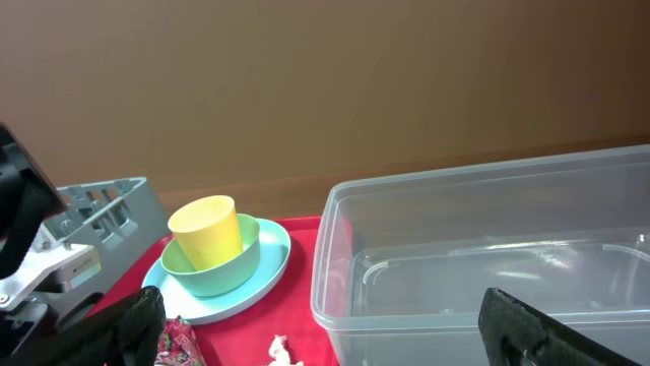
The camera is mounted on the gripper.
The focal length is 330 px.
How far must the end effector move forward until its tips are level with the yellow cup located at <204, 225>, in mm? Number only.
227

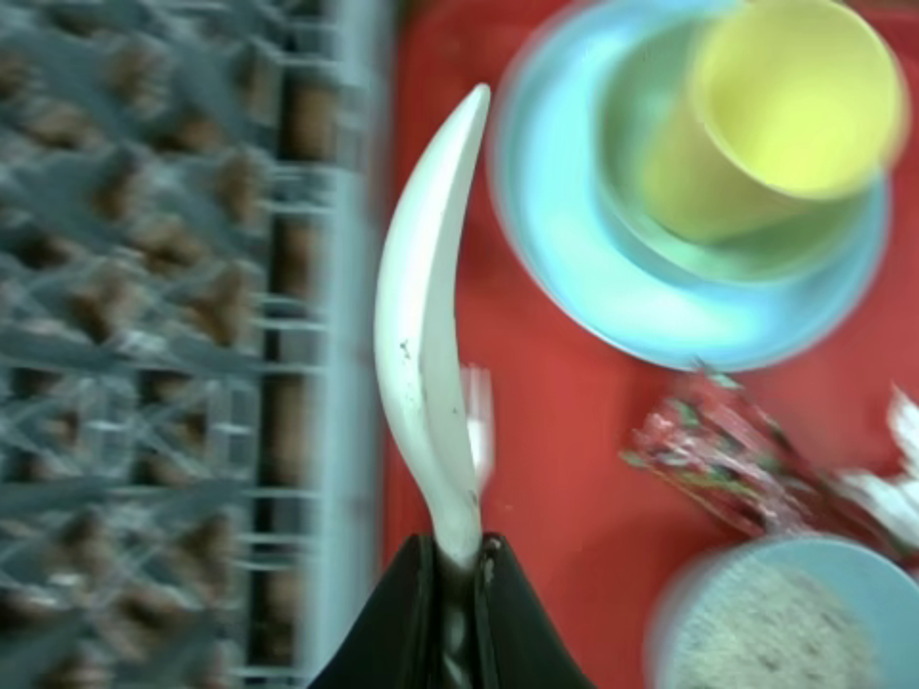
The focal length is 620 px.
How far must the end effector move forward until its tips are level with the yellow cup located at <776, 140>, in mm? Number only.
154

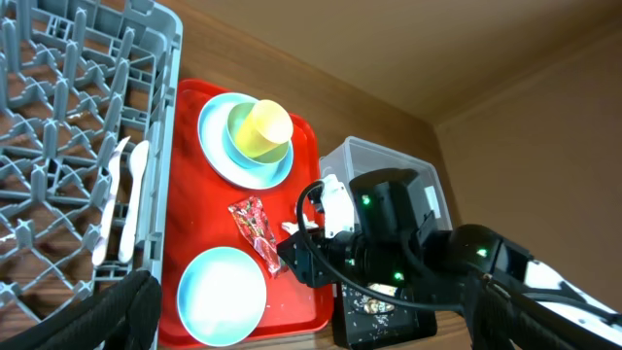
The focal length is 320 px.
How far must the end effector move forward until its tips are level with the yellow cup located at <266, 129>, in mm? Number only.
395

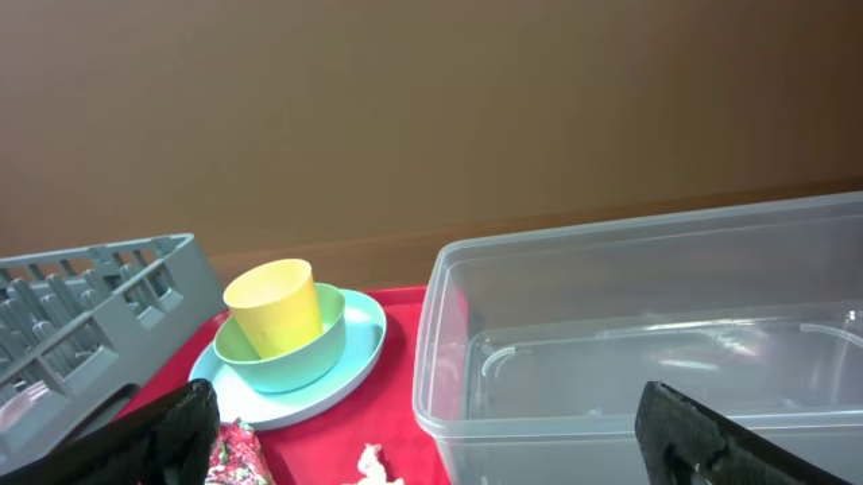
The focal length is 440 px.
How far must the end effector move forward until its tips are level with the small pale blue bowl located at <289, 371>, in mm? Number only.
204

